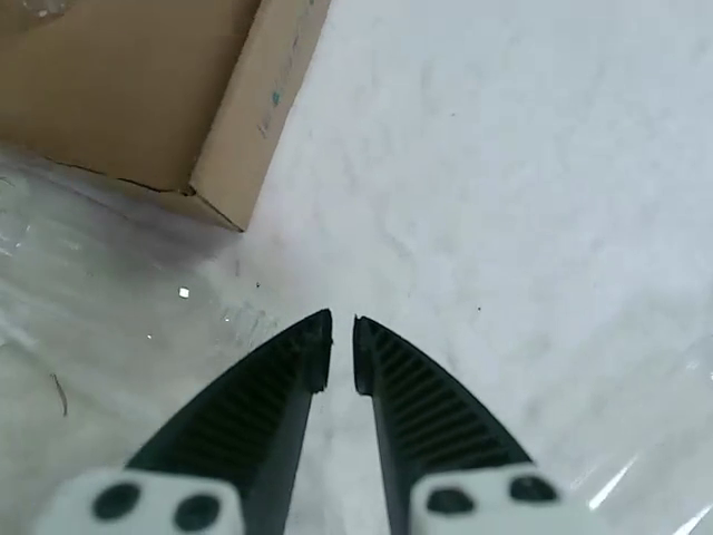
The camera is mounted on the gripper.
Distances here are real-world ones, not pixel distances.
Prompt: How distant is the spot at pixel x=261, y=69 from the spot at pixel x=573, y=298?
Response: Approximately 133 millimeters.

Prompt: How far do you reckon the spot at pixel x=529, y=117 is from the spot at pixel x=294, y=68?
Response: Approximately 92 millimeters.

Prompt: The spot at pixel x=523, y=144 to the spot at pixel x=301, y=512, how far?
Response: Approximately 158 millimeters.

